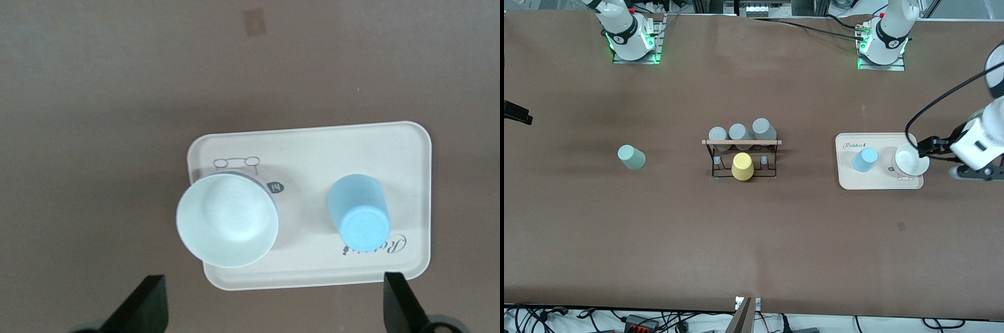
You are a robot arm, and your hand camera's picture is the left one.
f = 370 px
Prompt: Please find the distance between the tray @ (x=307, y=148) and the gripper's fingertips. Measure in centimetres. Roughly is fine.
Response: It's 31 cm.

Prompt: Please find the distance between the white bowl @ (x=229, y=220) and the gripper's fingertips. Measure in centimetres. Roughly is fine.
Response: It's 32 cm.

